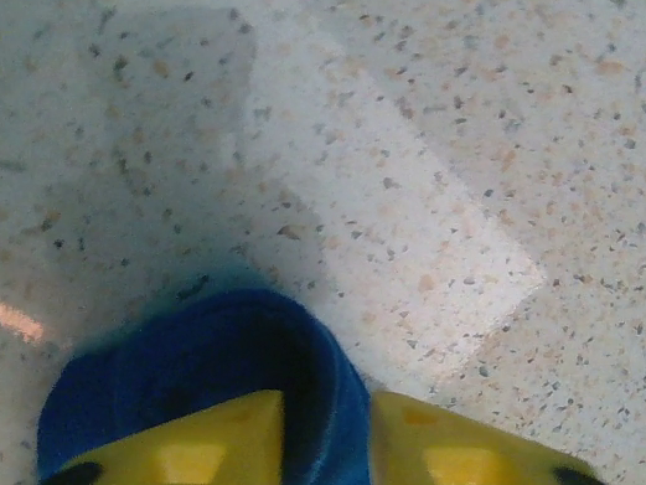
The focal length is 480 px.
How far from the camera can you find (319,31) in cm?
9.7

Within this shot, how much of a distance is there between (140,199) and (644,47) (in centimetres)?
12.5

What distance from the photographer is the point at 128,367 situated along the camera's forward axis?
3.75 inches

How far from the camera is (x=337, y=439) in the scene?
93 millimetres

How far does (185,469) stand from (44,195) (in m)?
0.058

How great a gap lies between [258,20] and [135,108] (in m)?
0.029

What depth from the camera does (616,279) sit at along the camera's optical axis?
0.462ft

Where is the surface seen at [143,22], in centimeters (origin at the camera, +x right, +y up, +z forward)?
(-3.3, 4.0, 8.8)

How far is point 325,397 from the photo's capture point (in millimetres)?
92

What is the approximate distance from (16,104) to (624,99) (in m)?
0.137

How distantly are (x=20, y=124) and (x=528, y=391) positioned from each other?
14.7cm

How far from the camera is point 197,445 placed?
2.75 inches

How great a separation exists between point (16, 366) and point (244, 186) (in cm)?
6.2

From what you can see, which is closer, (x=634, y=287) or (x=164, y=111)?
(x=164, y=111)

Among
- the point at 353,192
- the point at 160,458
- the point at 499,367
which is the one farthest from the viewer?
the point at 499,367

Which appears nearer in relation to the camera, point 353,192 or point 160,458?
point 160,458

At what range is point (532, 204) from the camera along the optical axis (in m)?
0.124

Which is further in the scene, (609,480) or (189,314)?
(609,480)

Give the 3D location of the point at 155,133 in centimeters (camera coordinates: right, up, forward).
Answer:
(-3.3, 2.1, 9.4)

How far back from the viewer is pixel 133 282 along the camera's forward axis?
10.2 centimetres

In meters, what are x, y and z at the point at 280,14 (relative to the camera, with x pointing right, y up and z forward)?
(-0.008, 0.045, 0.094)

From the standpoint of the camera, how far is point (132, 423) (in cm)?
9.4

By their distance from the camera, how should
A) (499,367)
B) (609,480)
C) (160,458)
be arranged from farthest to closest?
(609,480) > (499,367) > (160,458)
